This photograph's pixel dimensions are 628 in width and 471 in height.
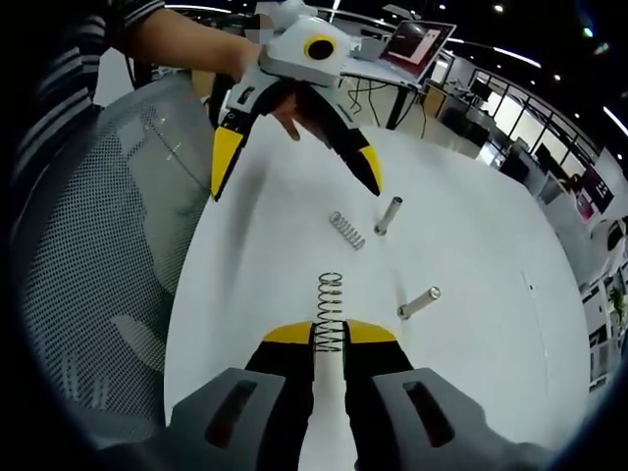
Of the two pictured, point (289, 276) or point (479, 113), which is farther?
point (479, 113)

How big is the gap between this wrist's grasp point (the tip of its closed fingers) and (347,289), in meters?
0.08

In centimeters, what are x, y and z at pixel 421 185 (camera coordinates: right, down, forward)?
(18.9, -8.9, 35.8)

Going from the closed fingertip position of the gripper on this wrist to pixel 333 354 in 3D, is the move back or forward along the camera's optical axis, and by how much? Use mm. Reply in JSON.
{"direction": "forward", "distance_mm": 36}

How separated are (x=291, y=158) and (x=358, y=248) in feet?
0.64

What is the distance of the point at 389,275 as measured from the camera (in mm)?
224

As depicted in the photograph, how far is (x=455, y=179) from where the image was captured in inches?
16.52

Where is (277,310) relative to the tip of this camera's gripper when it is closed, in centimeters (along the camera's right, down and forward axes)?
(-4.5, 1.0, 5.3)

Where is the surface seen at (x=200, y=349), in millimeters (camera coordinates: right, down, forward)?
(-107, 104, 139)

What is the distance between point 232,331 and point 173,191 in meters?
0.18

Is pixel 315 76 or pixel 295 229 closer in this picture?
pixel 315 76

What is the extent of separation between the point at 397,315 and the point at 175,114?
374 mm

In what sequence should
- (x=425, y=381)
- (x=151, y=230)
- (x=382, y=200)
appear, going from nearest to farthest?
1. (x=425, y=381)
2. (x=151, y=230)
3. (x=382, y=200)

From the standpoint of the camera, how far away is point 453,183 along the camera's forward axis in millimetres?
403

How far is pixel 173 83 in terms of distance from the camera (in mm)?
171

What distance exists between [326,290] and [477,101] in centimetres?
571.5

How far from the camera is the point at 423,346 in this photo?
0.17m

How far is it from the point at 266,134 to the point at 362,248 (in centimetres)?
29.8

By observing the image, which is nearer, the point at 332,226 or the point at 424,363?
the point at 424,363

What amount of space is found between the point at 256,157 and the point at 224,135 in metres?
0.21

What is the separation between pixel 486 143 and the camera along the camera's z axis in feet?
11.96

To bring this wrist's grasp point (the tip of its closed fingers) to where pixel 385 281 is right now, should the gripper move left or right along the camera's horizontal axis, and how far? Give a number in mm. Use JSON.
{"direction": "right", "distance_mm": 66}

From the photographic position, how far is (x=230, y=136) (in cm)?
12.2

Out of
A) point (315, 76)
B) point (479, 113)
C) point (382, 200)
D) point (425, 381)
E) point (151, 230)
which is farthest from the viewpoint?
point (479, 113)

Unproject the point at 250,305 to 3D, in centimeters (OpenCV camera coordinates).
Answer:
(-6.6, 6.8, 17.7)

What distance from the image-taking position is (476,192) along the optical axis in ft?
1.34

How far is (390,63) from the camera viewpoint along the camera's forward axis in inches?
20.28
